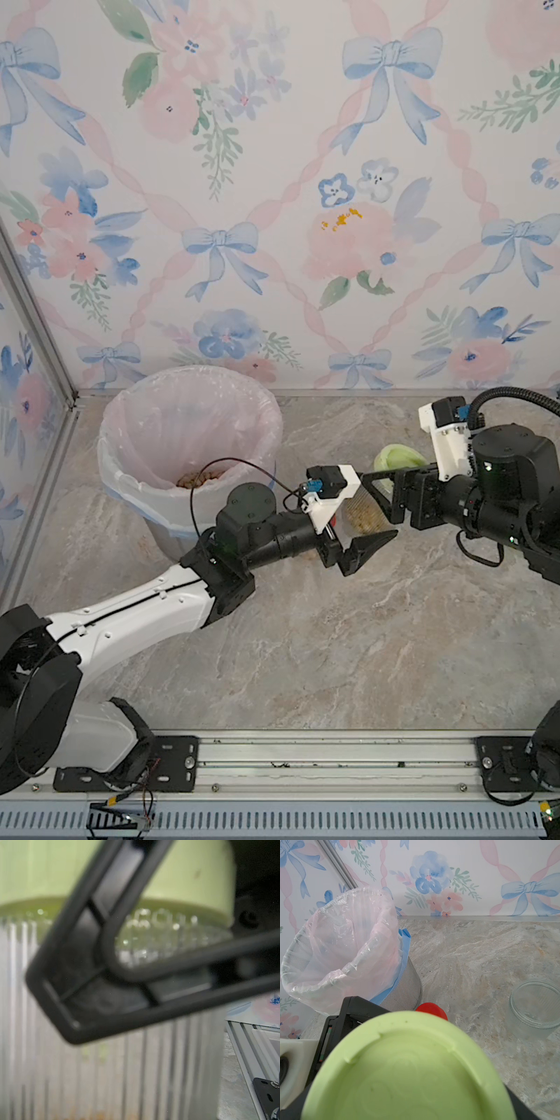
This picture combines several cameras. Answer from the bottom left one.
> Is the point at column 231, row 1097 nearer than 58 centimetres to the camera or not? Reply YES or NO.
YES
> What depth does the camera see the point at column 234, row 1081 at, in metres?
approximately 0.49 metres
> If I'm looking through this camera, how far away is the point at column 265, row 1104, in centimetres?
approximately 44 centimetres
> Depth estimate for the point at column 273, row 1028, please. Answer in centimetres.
approximately 68 centimetres
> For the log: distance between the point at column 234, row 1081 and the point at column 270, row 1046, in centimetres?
approximately 17 centimetres
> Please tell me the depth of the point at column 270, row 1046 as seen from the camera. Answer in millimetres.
approximately 611 millimetres
